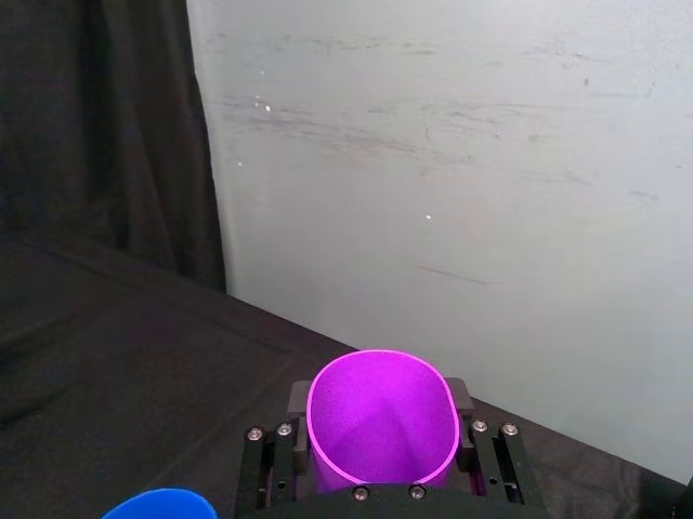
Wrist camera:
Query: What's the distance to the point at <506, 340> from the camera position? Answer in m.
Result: Somewhere near 0.669 metres.
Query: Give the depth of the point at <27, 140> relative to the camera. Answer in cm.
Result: Its depth is about 67.6 centimetres.
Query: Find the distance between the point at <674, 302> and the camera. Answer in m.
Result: Roughly 0.525 metres.
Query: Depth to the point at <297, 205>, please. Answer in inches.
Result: 31.4 inches, roughly.
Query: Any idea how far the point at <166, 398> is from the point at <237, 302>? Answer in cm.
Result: They're about 16.2 centimetres apart.
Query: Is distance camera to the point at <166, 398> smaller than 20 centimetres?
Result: no
